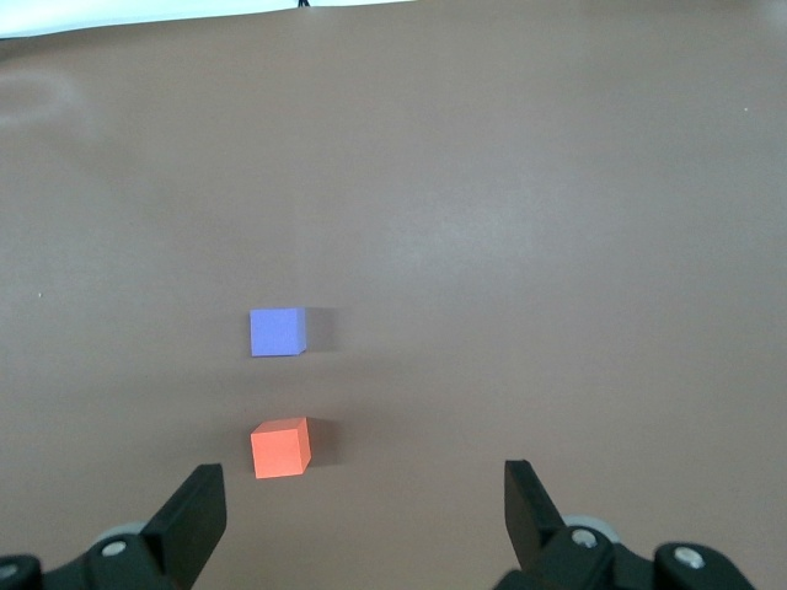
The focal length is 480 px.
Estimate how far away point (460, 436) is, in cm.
67.3
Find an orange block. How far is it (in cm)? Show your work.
Location: (279, 441)
Endpoints: (252, 451), (309, 444)
Apparent size = √((309 − 252)² + (451 − 444)²) = 57 px
True size ≈ 7.5 cm
Distance from the camera = focal length × true size ÷ apparent size = 480 × 7.5 ÷ 57 = 63.2 cm
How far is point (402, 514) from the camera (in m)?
0.678
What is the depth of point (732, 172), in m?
0.655
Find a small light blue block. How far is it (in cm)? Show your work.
Location: (277, 328)
Endpoints: (277, 308), (279, 355)
Apparent size = √((279 − 277)² + (355 − 308)²) = 47 px
True size ≈ 6.0 cm
Distance from the camera = focal length × true size ÷ apparent size = 480 × 6.0 ÷ 47 = 61.3 cm
